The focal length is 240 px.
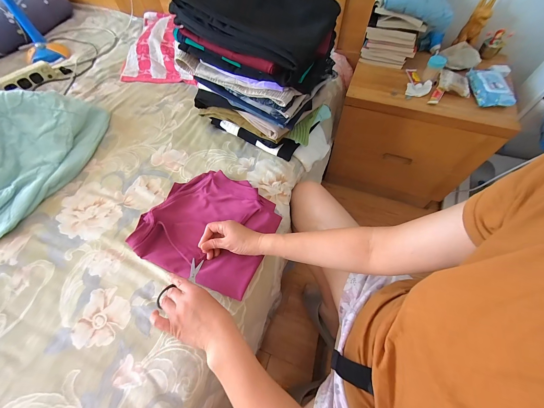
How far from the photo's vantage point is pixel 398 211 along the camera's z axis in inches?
42.13

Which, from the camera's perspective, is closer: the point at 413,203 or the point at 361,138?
the point at 361,138

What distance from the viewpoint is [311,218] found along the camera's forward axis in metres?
0.61

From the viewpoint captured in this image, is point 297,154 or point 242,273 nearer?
point 242,273

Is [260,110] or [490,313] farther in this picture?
[260,110]

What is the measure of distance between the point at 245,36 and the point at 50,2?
1207 millimetres

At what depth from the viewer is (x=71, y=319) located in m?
0.46

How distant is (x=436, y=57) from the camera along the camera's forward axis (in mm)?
718

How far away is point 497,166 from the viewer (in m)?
1.05

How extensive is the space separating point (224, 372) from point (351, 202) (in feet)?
3.02

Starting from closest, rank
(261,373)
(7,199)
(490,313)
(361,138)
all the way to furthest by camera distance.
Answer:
(490,313) < (261,373) < (7,199) < (361,138)

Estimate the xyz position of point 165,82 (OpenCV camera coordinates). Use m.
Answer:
(-0.397, -0.452, 0.875)

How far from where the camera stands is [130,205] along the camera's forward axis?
1.952 feet

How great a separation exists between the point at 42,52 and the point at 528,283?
1.53 meters

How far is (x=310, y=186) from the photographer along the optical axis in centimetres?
67.1

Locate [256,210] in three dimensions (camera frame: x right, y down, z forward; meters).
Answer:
(-0.038, 0.014, 0.568)

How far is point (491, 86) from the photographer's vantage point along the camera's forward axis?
2.269ft

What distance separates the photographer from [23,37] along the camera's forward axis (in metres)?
0.98

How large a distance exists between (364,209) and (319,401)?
0.80m

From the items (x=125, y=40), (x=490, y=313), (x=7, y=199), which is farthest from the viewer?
(x=125, y=40)

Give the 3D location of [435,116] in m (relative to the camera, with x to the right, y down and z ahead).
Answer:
(0.479, -0.257, 0.691)

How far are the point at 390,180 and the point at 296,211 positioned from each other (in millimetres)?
549

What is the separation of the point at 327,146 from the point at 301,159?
145 millimetres
